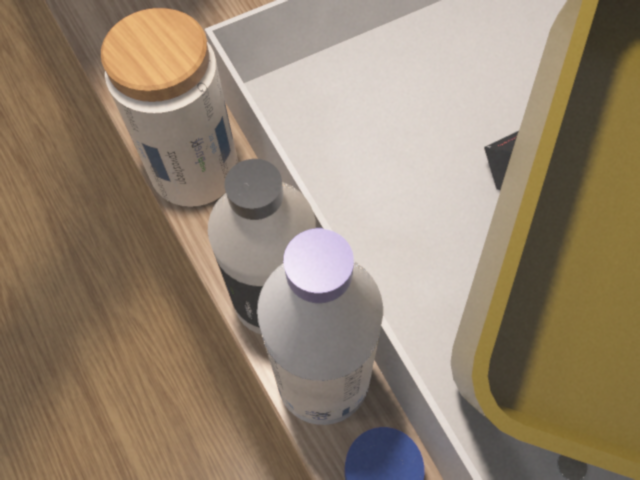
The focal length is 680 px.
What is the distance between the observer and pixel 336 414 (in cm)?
43.1

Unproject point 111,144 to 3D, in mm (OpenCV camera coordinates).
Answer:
(-407, -186, 1322)

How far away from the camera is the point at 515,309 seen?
1.397 ft

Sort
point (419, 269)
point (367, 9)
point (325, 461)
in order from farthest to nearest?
point (367, 9) > point (419, 269) > point (325, 461)

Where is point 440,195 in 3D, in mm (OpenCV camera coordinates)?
(94, -35, 528)

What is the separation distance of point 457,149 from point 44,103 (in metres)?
1.077

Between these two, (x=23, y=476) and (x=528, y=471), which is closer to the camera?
(x=528, y=471)

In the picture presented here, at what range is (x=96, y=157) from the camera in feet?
4.296

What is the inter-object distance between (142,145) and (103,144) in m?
0.924

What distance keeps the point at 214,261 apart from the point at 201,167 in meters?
0.074

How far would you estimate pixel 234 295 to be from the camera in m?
0.433

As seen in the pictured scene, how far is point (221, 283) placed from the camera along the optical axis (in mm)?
501

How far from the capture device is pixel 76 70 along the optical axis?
140.3cm

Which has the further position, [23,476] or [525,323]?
[23,476]

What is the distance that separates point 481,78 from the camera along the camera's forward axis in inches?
22.72

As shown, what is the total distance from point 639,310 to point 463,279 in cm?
12.1

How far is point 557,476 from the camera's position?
1.432ft
